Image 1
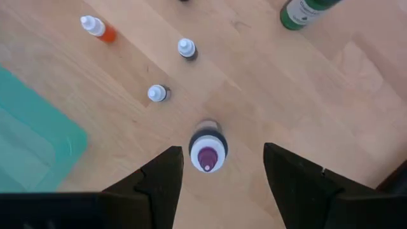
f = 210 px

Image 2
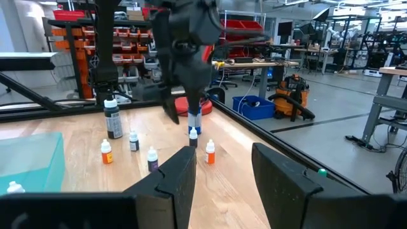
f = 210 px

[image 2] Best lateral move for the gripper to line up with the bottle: left.
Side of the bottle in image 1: left.
